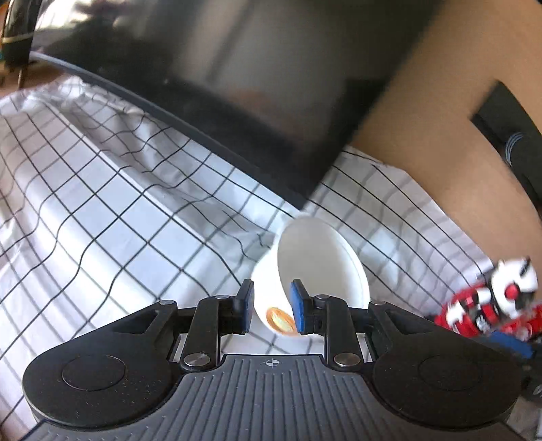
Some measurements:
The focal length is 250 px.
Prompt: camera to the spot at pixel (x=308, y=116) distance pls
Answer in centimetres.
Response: 24.7 cm

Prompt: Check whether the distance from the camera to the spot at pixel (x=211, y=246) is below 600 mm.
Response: yes

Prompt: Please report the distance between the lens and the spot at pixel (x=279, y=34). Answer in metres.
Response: 0.208 m

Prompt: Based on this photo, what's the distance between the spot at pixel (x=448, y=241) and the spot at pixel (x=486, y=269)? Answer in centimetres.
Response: 11.5 cm

